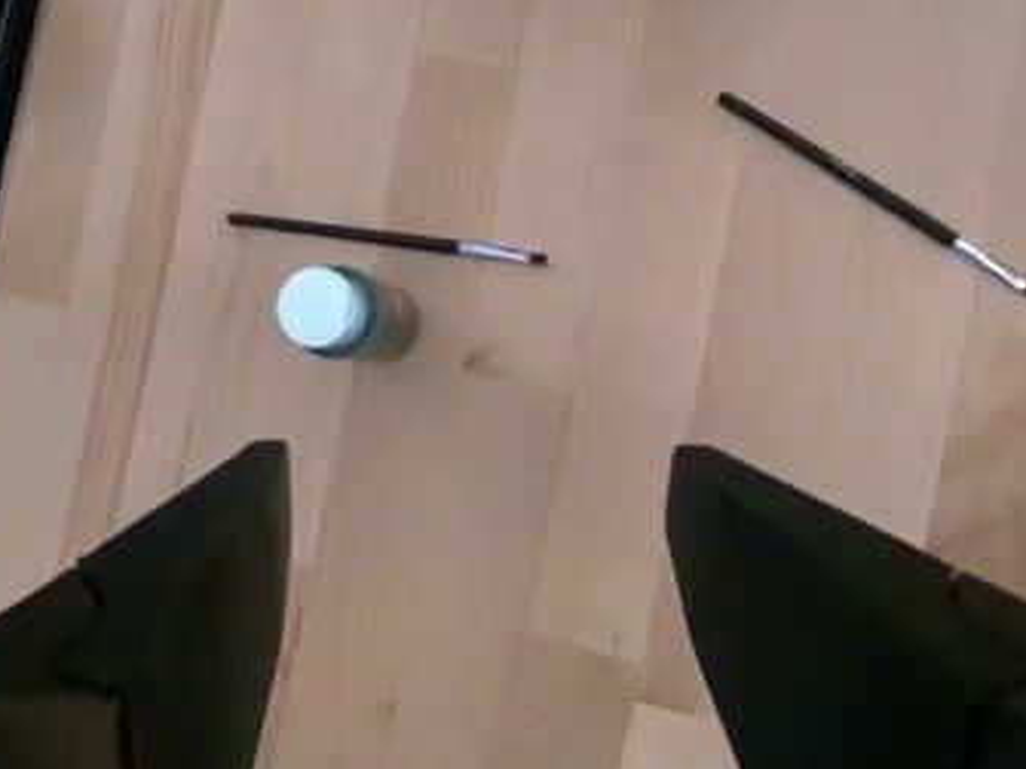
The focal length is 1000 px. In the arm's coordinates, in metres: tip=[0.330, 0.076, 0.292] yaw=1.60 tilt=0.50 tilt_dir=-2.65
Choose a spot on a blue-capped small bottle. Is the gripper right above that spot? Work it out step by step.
Blue-capped small bottle: pixel (350, 320)
Where the gripper would land: (597, 424)
Error right in the picture ≈ -0.076 m
Error up in the picture ≈ 0.036 m
Picture right, in the arm's axes = (cos(yaw), sin(yaw)) = (cos(1.60), sin(1.60)) = (-0.029, 1.000)
Picture up, in the arm's axes = (-sin(yaw), cos(yaw)) = (-1.000, -0.029)
Move = error right × picture right + error up × picture up = -0.076 × (-0.029, 1.000) + 0.036 × (-1.000, -0.029) = (-0.034, -0.077) m
New position = tip + move = (0.330, 0.076) + (-0.034, -0.077) = (0.296, -0.001) m
Length of the move = √((-0.034)² + (-0.077)²) = 0.084 m
Lined up (within 0.02 m)? 0.084 ≥ 0.02, so no
